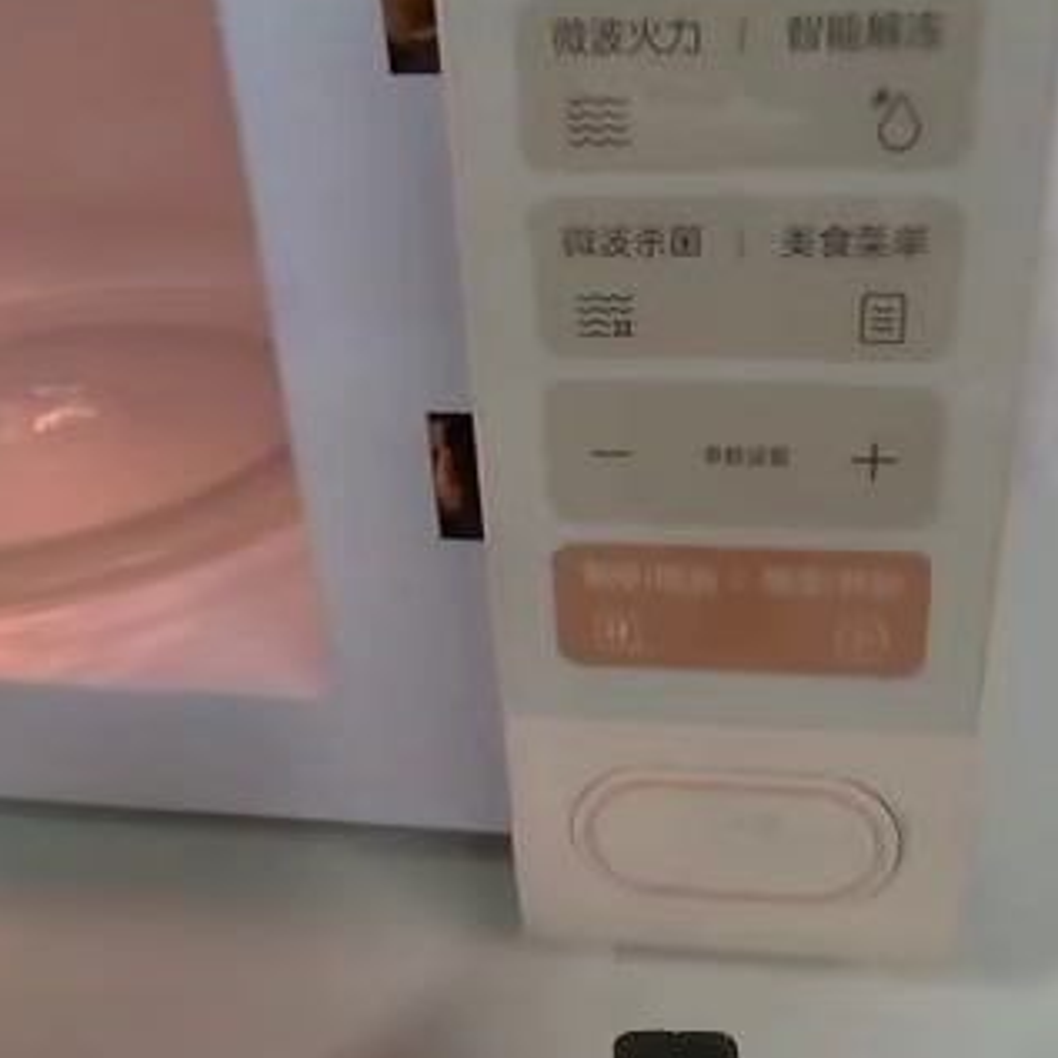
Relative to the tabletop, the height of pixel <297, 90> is 6.6 inches.
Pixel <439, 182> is 6.1 inches above the tabletop.
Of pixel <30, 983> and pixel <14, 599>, pixel <30, 983> is lower.
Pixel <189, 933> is 0.0 inches above the tabletop.
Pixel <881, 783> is 2.2 inches above the tabletop.
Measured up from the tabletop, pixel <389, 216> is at 5.9 inches.
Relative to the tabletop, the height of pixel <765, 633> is 3.4 inches.
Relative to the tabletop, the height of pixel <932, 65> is 6.7 inches.
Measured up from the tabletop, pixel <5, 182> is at 3.2 inches.
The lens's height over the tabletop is 7.8 inches.
